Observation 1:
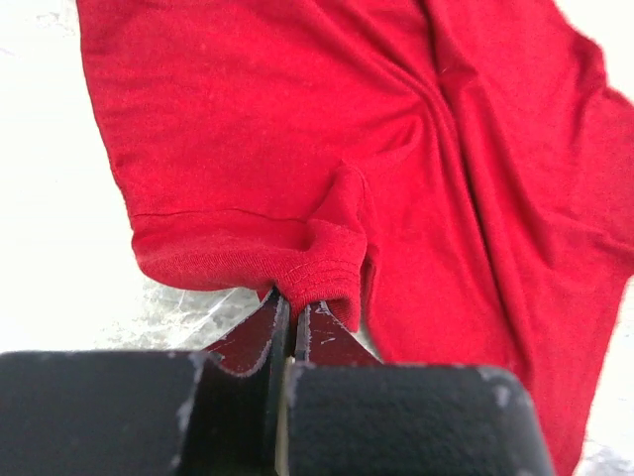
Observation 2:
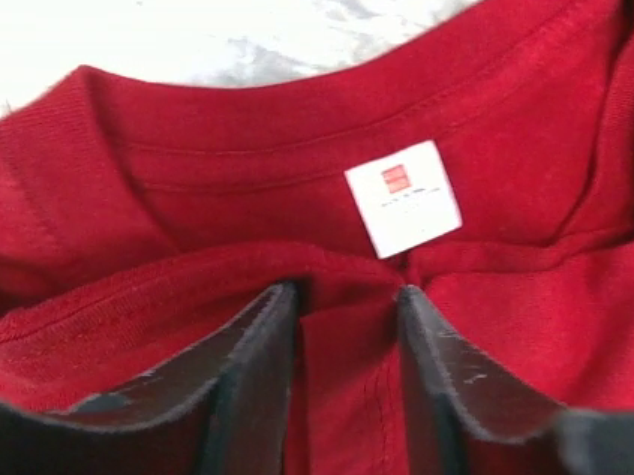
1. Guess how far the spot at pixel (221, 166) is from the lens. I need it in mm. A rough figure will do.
150
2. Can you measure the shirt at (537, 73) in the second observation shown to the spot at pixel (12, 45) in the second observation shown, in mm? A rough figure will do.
132
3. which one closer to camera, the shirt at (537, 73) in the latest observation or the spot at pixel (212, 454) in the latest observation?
spot at pixel (212, 454) in the latest observation
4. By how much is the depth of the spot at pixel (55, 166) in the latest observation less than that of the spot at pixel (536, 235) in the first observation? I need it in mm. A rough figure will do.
216
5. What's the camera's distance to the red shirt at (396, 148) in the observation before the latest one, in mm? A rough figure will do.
304
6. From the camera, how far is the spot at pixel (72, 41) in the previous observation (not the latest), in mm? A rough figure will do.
227
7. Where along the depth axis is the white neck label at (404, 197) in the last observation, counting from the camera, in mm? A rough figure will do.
160
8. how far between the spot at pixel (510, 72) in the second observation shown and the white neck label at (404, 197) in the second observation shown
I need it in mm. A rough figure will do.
46
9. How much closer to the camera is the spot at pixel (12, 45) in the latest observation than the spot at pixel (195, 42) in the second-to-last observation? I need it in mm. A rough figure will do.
110
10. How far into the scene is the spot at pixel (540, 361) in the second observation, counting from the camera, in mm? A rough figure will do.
169
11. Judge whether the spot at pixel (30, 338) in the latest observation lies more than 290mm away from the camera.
No.
